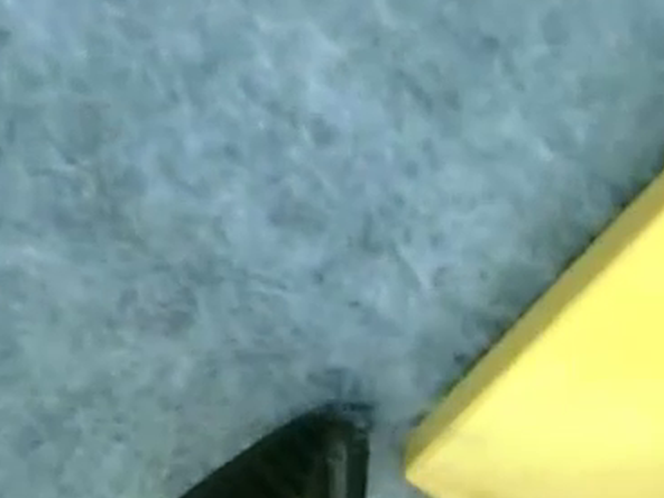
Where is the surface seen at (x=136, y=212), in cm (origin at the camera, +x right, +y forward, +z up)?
(-2.4, 10.4, 0.5)

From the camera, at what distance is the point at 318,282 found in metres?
0.104

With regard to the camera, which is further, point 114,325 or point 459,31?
point 114,325

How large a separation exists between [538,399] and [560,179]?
2.7 cm

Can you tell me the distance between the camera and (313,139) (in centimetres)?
9.7

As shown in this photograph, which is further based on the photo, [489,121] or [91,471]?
[91,471]

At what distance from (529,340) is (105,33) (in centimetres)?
6.0

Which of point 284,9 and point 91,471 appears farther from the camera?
point 91,471

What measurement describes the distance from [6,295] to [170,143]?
0.032 metres

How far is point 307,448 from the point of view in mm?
105

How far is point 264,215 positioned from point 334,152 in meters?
0.012

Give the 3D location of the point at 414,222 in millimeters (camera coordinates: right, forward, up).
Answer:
(10, 99, 3)

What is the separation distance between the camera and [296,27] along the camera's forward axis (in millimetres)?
92

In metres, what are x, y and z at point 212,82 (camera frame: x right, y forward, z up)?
(-0.014, 0.096, 0.019)

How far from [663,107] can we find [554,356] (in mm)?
31

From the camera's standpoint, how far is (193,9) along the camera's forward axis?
3.67 inches

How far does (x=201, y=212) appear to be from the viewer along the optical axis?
102mm

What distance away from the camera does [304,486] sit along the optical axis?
10.0 centimetres

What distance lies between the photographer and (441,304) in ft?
0.337

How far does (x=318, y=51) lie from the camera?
0.304 feet

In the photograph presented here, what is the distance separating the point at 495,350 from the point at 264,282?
31 mm
